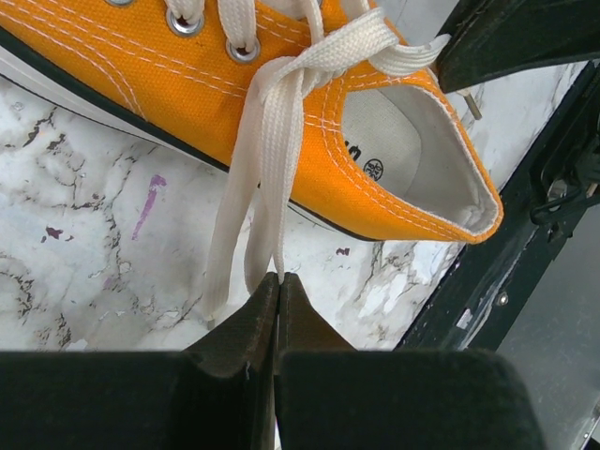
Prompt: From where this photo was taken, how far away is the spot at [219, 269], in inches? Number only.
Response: 6

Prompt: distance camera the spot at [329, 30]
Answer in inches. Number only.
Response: 5

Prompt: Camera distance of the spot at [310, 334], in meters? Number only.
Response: 0.09

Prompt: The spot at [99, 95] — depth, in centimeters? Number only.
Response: 11

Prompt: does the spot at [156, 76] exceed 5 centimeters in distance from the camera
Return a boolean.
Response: true

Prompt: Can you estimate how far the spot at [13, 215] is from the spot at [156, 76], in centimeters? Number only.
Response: 7

